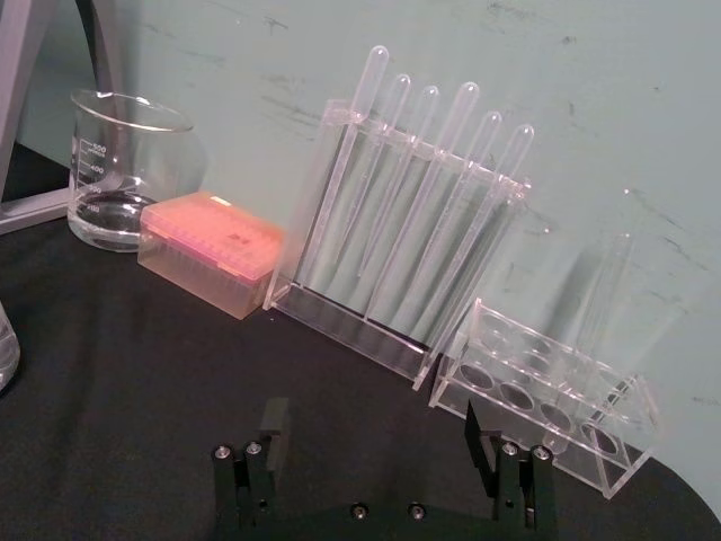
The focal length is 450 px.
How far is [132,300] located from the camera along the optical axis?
0.348 m

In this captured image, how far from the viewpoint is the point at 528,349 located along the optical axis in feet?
1.221

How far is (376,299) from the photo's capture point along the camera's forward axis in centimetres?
43.7

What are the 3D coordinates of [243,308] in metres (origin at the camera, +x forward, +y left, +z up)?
(0.369, 0.095, -0.031)

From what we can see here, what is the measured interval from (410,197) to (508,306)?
132 millimetres

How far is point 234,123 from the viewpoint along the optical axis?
42.1 centimetres

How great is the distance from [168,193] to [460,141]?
25.9 centimetres

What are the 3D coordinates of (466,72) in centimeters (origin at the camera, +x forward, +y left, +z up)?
(34.5, -8.5, 15.5)

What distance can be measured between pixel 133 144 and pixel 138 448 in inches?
9.16

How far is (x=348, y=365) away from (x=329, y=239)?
127 millimetres

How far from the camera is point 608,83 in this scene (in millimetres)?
318

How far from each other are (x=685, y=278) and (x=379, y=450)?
0.275m

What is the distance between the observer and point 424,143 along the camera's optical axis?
0.351 m

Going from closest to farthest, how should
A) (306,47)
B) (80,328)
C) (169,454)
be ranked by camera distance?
1. (169,454)
2. (80,328)
3. (306,47)

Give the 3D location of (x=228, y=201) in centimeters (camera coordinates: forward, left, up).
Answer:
(45.3, 13.2, 7.1)

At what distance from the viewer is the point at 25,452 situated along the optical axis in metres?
0.224

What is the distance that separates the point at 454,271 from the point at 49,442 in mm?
314

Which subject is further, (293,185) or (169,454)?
(293,185)

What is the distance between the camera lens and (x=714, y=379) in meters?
0.369

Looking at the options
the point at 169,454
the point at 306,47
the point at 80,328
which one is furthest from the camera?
the point at 306,47

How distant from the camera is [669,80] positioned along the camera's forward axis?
1.005ft

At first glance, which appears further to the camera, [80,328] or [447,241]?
[447,241]

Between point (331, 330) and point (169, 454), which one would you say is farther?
point (331, 330)
